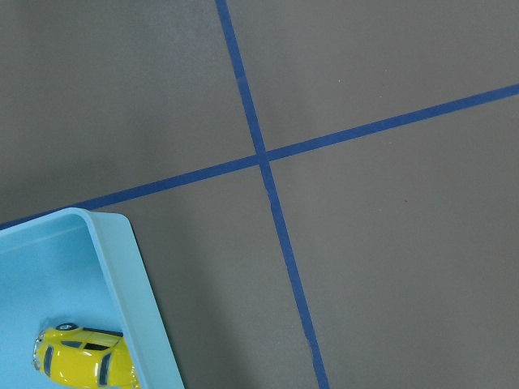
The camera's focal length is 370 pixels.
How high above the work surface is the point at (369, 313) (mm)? 0 mm
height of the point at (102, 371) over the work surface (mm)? 42 mm
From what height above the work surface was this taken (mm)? 379 mm
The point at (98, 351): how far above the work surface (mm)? 38 mm
